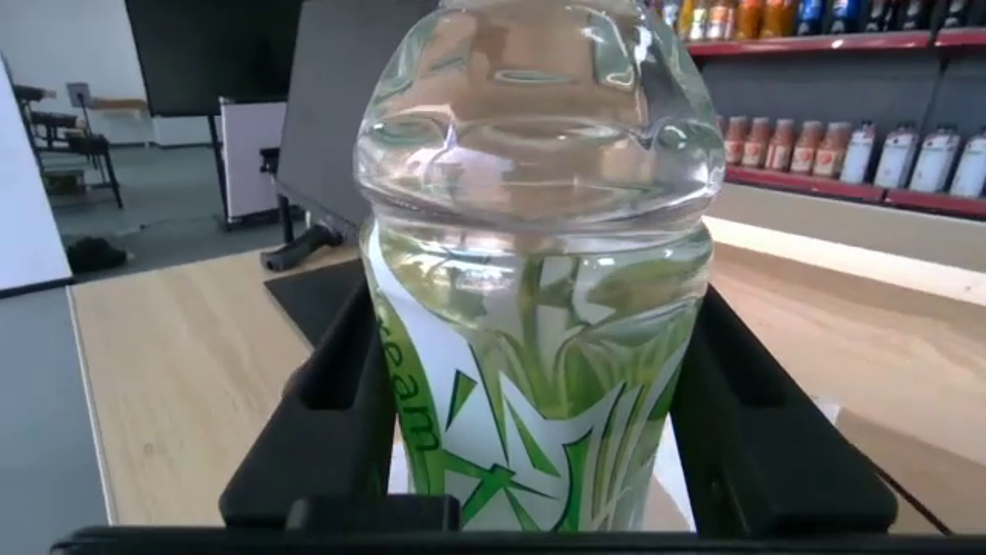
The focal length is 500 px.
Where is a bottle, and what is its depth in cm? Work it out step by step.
Location: (865, 133)
Edges: (851, 182), (868, 121)
Span in pixels = sqrt((868 - 851)**2 + (182 - 121)**2) = 63 px
True span ~ 17.7 cm
Depth = focal length * true span / span in pixels = 500 * 17.7 / 63 = 140.5 cm
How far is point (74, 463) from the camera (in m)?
1.539
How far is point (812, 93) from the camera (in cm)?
165.0
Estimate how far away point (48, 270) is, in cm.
260.2
